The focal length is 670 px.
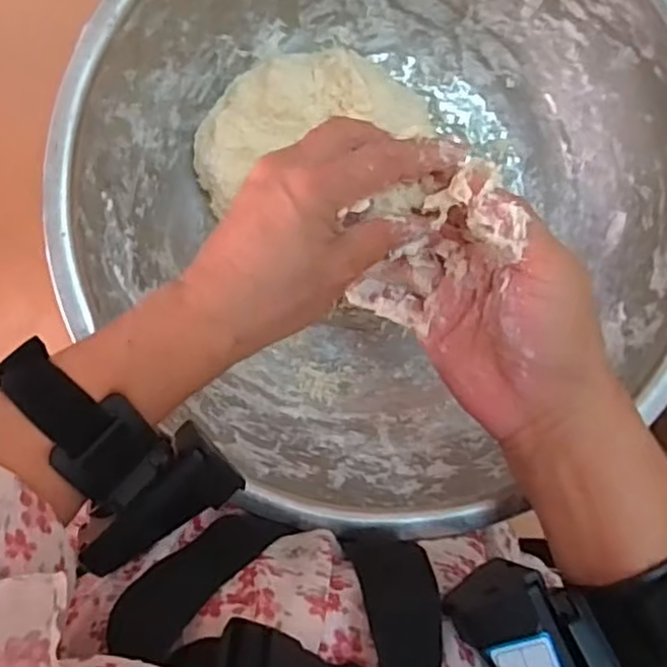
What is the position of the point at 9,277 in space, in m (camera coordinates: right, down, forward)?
(-0.227, -0.039, 0.454)

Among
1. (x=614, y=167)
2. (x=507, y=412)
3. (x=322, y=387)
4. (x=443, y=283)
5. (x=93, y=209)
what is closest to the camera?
(x=507, y=412)

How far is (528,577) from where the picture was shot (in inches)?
10.69

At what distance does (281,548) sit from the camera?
1.033 feet

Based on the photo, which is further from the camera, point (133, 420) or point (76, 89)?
point (76, 89)

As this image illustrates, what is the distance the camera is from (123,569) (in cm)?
28.8

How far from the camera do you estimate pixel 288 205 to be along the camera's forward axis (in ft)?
0.888

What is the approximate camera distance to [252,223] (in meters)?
0.278

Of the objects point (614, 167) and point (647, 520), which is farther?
point (614, 167)

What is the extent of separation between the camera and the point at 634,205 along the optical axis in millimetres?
401

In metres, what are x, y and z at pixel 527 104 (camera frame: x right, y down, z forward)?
(0.120, -0.145, 0.430)

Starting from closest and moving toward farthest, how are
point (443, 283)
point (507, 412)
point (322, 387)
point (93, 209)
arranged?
point (507, 412)
point (443, 283)
point (93, 209)
point (322, 387)

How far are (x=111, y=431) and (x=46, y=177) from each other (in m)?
0.156

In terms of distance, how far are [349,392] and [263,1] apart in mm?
249

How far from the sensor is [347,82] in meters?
0.394

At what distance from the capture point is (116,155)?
374mm

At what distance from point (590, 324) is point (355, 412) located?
0.203 m

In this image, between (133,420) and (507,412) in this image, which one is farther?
(507,412)

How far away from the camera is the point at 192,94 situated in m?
0.410

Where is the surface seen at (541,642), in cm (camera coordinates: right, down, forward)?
(7.9, 11.8, 26.9)

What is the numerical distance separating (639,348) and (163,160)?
296 millimetres

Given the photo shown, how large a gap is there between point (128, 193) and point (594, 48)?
0.912ft

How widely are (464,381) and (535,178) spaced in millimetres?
196
